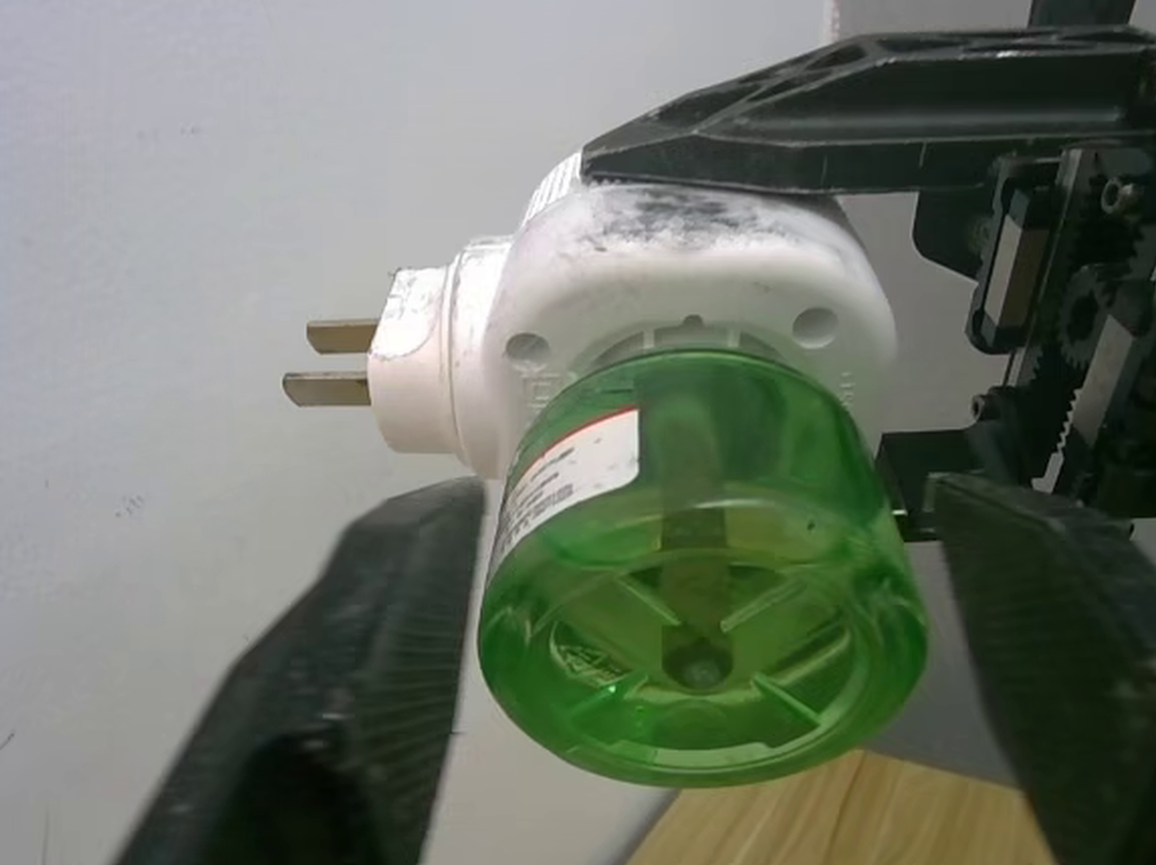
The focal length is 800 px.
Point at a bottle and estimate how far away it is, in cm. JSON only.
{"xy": [701, 613], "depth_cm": 8.5}
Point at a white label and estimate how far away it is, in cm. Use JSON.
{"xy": [594, 462], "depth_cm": 8.5}
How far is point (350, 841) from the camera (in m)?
0.060
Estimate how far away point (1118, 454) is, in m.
0.107
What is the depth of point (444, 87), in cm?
28.6
